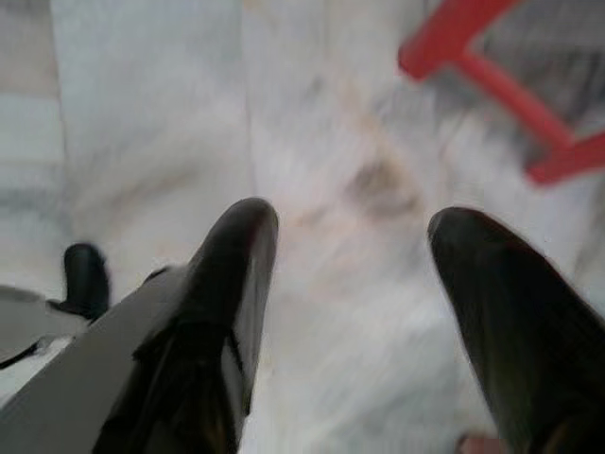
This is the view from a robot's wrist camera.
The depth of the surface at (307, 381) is sixty-six centimetres.
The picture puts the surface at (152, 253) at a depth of sixty-six centimetres.
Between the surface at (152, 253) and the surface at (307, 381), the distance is thirty-five centimetres.
